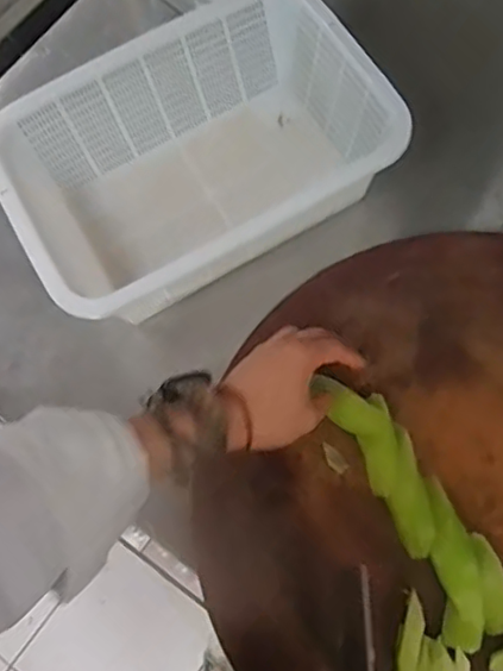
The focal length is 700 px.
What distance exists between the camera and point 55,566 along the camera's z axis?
1.442 ft

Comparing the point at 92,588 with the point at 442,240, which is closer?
the point at 442,240

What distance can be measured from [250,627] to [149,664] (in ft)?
3.120

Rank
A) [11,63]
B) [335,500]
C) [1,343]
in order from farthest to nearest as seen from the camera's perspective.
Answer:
1. [11,63]
2. [1,343]
3. [335,500]

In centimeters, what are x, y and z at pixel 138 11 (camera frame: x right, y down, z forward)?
(-14.8, -42.7, 92.4)

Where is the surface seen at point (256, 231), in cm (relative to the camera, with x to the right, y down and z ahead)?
(0.5, -9.4, 63.3)

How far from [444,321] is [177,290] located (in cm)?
26.4

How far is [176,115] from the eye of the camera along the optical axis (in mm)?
798

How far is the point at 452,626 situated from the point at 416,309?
0.266 m

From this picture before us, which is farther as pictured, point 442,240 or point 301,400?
point 442,240

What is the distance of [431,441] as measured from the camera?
1.969 feet

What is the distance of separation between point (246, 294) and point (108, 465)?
377mm

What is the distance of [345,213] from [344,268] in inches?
5.50

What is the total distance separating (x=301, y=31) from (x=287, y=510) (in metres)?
0.498

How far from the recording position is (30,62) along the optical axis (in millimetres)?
896

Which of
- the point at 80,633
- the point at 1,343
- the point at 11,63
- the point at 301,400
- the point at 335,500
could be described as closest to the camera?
the point at 301,400

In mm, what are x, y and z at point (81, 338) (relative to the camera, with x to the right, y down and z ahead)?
(-182, 3, 760)

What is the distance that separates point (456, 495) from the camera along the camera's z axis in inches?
22.86

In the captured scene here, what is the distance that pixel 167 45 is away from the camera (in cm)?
73.1

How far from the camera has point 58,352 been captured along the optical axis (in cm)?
76.4

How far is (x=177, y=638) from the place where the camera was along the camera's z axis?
56.04 inches

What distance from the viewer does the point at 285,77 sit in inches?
31.25

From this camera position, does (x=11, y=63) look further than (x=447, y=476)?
Yes
